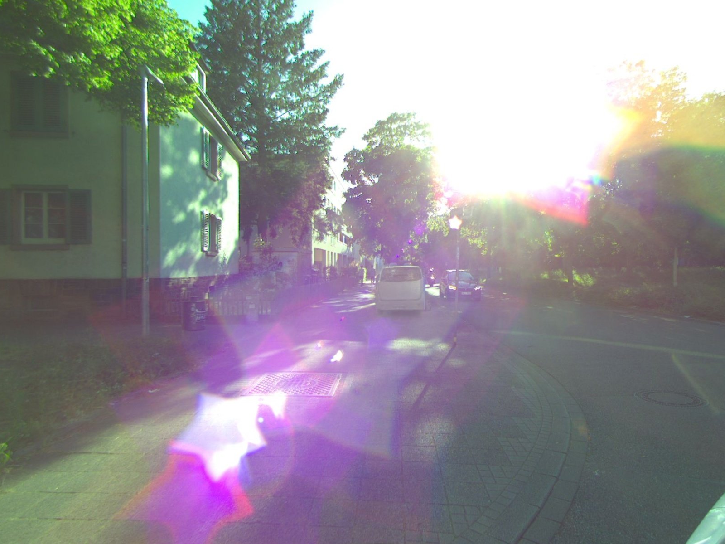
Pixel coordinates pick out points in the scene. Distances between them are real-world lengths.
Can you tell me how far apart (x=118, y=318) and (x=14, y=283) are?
8.59ft

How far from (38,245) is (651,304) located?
19.5 meters

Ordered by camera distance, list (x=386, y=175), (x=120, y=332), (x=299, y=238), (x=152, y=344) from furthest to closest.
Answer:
(x=299, y=238), (x=386, y=175), (x=120, y=332), (x=152, y=344)

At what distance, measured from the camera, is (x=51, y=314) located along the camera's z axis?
38.7ft

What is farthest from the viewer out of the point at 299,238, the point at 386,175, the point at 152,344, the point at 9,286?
the point at 299,238

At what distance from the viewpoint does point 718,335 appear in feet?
31.9

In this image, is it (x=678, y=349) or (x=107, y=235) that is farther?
(x=107, y=235)

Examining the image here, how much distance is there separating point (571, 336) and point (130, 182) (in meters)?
11.5

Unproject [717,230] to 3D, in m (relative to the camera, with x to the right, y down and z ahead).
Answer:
(12.72, -1.43, 15.59)

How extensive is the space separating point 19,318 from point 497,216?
3266cm

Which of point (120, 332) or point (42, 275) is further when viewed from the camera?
point (42, 275)

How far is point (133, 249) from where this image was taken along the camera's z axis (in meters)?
11.9

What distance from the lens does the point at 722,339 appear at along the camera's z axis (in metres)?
9.04

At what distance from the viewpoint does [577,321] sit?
12556mm

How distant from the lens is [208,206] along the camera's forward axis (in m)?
16.7

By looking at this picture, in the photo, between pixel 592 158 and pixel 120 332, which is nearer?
pixel 120 332

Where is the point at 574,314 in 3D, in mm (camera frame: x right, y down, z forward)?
(7022, 1345, 14574)

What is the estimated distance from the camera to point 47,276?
1181 cm

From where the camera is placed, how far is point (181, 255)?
1371 cm

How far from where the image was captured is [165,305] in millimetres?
12114

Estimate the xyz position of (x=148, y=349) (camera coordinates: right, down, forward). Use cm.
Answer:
(-328, 115, 710)

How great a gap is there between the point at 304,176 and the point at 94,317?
71.7 ft

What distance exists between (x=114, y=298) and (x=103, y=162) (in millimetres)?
3382
